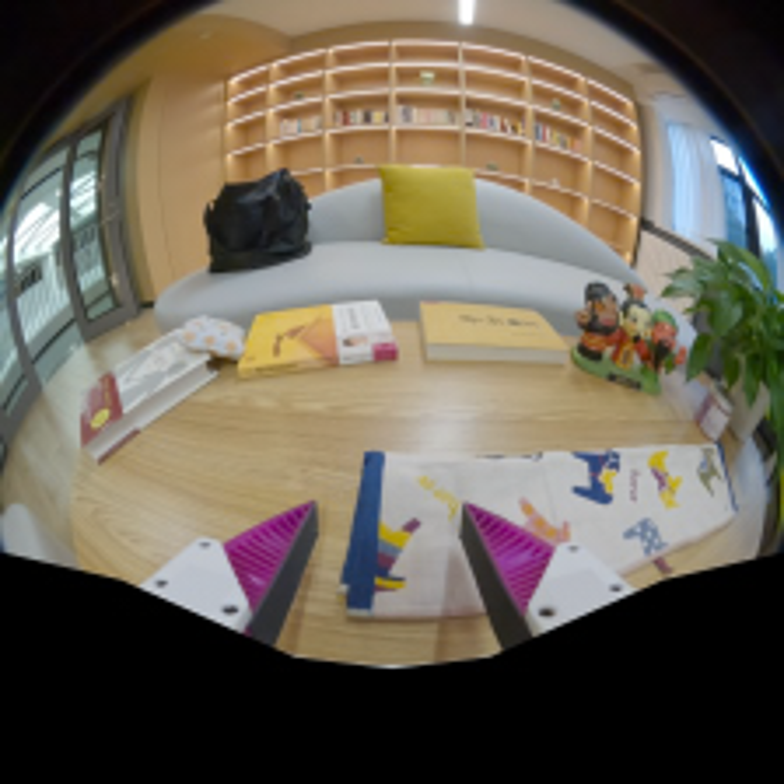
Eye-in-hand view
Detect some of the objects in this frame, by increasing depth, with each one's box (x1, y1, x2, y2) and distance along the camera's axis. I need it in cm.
white patterned cloth: [343, 444, 735, 620], 20.2 cm
colorful figurine: [574, 284, 620, 360], 33.4 cm
colorful figurine: [612, 284, 651, 371], 33.8 cm
white patterned cloth: [178, 315, 245, 360], 34.4 cm
yellow book: [238, 301, 396, 378], 38.9 cm
yellow book: [420, 301, 570, 364], 39.8 cm
black bag: [203, 168, 312, 273], 77.0 cm
yellow pillow: [378, 164, 483, 248], 103.3 cm
gray sofa: [154, 178, 644, 336], 113.8 cm

